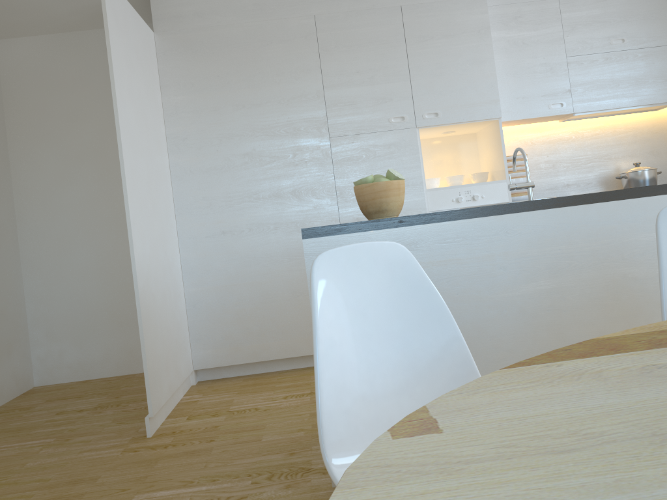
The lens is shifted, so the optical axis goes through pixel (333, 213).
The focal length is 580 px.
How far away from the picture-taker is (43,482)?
2.48m

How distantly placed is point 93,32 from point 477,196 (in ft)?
10.5

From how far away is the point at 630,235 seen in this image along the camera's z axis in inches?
85.0

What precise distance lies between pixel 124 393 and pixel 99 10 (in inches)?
107

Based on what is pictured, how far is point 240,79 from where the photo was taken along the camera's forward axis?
393cm

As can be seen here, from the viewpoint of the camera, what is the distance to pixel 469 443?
1.77ft

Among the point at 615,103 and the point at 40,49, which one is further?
the point at 40,49

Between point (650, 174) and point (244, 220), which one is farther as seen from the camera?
point (650, 174)

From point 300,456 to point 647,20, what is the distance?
154 inches

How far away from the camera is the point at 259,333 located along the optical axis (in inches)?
153

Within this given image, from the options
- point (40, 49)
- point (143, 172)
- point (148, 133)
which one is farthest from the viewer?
point (40, 49)

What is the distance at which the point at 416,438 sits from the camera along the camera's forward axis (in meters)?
0.57

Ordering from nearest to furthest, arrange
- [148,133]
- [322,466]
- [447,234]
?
[447,234] → [322,466] → [148,133]

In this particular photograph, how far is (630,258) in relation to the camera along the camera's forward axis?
2.16 metres

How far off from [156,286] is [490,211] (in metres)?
1.97

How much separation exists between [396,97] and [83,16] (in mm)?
2383

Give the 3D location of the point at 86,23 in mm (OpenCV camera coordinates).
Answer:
(-1874, -1445, 4370)

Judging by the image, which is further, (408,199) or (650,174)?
(650,174)

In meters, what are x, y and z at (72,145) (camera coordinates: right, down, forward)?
(-2.03, -0.53, 4.48)

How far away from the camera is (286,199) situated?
12.9 feet

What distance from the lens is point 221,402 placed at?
3.38 meters

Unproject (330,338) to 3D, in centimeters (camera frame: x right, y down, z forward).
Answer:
(-1, 25, 114)

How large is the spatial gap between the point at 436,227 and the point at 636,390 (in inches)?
59.7
